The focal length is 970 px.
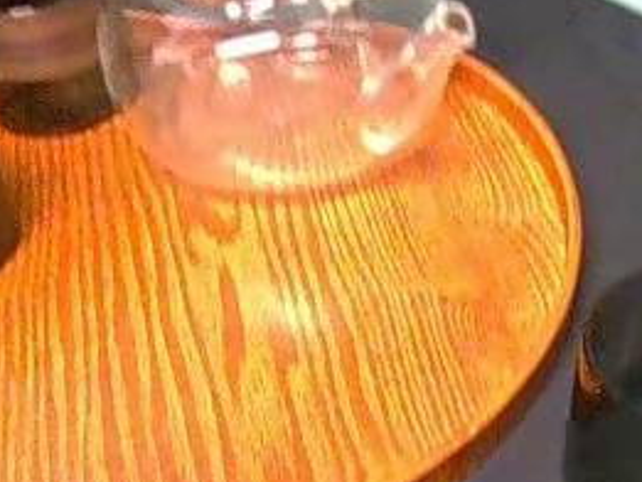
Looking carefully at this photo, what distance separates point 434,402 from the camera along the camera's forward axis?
31.4cm

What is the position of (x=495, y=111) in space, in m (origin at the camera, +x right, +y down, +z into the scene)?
(0.078, -0.056, 0.438)

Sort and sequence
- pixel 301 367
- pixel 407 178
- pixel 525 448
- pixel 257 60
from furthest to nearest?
pixel 407 178, pixel 257 60, pixel 301 367, pixel 525 448

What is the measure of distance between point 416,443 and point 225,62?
0.159 meters

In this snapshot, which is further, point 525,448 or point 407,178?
point 407,178

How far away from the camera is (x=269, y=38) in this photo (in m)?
0.365

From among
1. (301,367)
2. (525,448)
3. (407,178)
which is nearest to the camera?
(525,448)

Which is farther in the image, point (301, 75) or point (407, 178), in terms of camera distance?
point (407, 178)

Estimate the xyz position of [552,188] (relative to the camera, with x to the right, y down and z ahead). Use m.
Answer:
(0.093, -0.021, 0.392)

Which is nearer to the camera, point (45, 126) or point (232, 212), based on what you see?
point (232, 212)

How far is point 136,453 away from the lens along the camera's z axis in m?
0.309

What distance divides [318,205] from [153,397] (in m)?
0.113

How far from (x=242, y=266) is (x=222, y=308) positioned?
0.024m

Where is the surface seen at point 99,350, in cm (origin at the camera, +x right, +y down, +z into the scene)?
(-7.7, 3.9, 34.7)

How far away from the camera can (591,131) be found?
43.0 centimetres

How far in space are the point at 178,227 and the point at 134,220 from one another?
0.066 ft

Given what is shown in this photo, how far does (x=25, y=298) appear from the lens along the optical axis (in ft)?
1.222

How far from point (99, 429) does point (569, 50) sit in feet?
0.981

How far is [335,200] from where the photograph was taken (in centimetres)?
40.2

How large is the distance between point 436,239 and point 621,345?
0.354 ft

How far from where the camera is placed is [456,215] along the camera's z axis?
1.275 feet

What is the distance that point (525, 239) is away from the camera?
0.372 meters

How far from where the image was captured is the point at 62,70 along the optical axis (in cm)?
43.0
